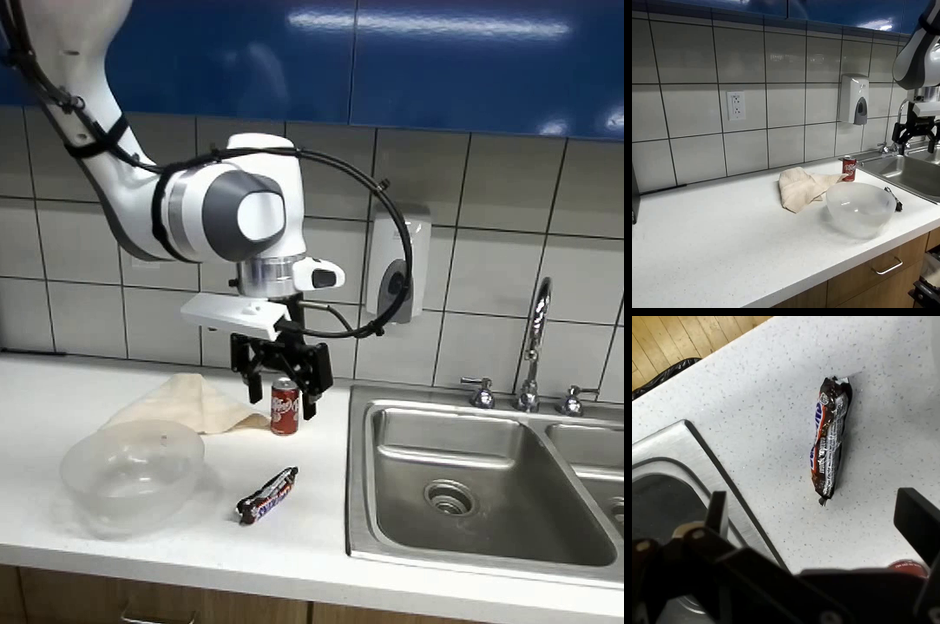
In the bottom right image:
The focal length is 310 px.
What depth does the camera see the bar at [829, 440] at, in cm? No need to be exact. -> 32 cm
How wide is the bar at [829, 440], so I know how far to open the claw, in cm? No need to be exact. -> 3 cm
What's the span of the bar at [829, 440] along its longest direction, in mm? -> 121 mm
